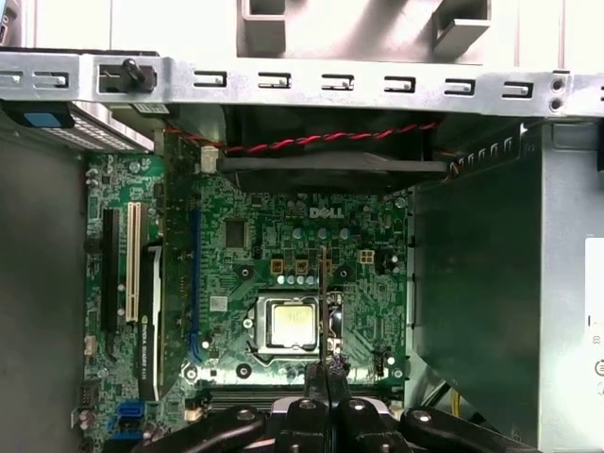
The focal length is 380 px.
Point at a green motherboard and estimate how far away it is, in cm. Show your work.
Location: (236, 285)
Edge pixels: (87, 290), (404, 306)
Apparent size = √((404 - 87)² + (306 - 290)²) = 317 px
True size ≈ 24.1 cm
Depth = focal length · true size / apparent size = 380 · 24.1 / 317 = 28.9 cm
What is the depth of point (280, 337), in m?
0.279
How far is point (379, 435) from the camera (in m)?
0.093
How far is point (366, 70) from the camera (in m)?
0.130
